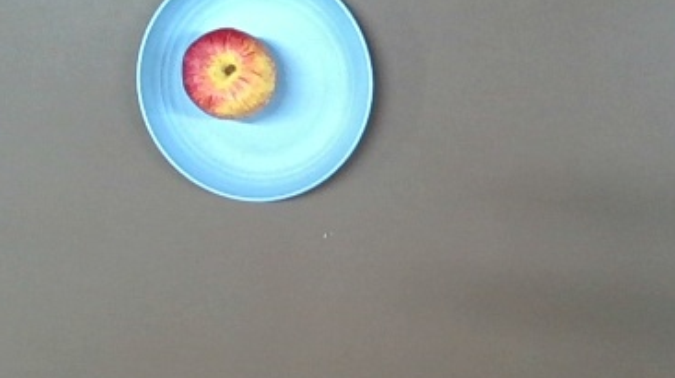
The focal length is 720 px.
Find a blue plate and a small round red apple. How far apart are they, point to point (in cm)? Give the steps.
Blue plate: pixel (268, 157), depth ~ 62.6 cm
Small round red apple: pixel (227, 67), depth ~ 56.1 cm
Difference in the image plane ~ 7.0 cm
Depth difference = 62.6 - 56.1 = 6.5 cm
Straight-line distance = sqrt(difference in the image plane**2 + depth difference**2) = sqrt(7.0**2 + 6.5**2) = 9.6 cm
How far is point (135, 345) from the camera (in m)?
0.67
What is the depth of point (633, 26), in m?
0.60
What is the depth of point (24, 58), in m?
0.63
